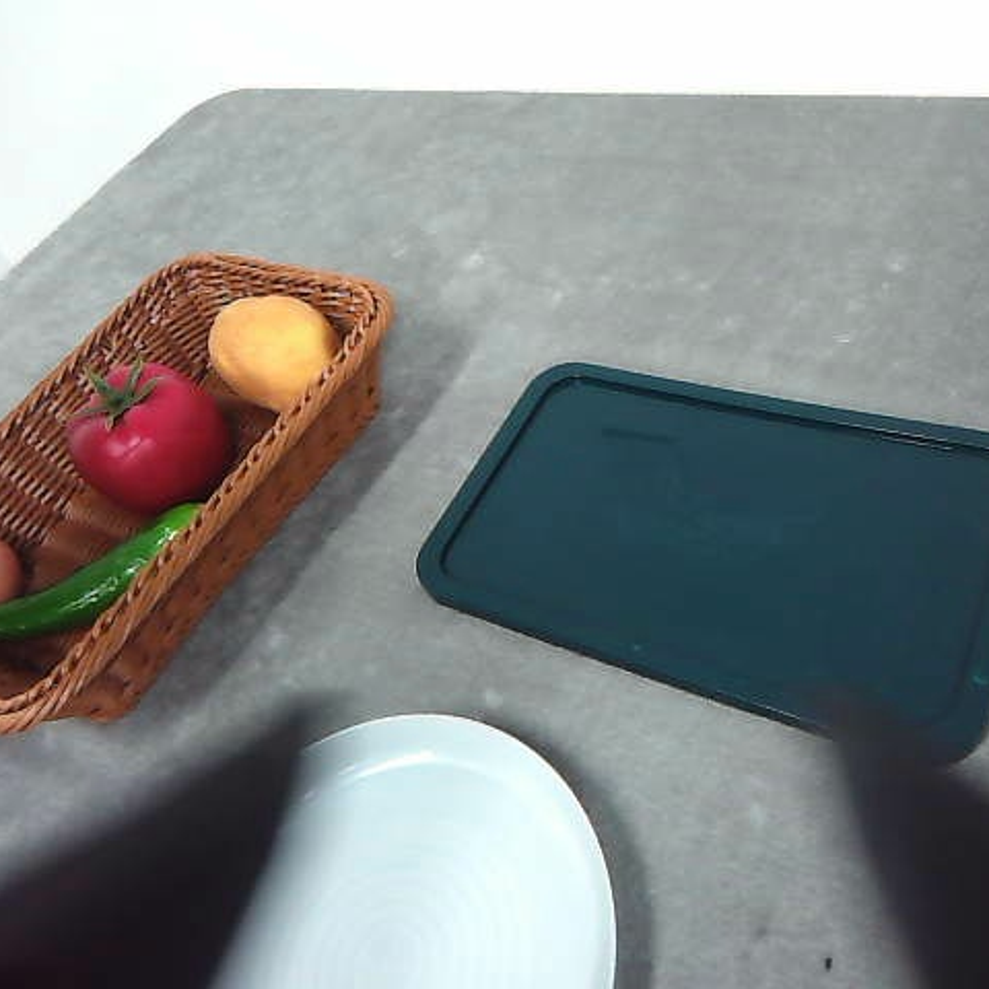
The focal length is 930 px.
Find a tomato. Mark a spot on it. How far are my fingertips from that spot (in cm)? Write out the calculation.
Where the fingertips would meet: at (576, 714), depth ~ 12.3 cm
Tomato: at (151, 441), depth ~ 48.2 cm
Forward = object depth - fingertip depth = 48.2 - 12.3 = 35.9 cm
Right of the fingertips ~ -21.7 cm
Down from the fingertips ~ -5.5 cm
Distance = sqrt(forward**2 + right**2 + down**2) = sqrt(35.9**2 + (-21.7)**2 + (-5.5)**2) = 42.3 cm
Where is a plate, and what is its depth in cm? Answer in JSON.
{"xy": [439, 864], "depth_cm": 36.8}
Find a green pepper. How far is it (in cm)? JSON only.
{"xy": [73, 602], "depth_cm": 46.6}
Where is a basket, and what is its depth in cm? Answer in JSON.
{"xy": [13, 489], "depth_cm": 53.5}
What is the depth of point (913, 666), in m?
0.372
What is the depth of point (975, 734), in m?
0.347
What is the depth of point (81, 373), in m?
0.559
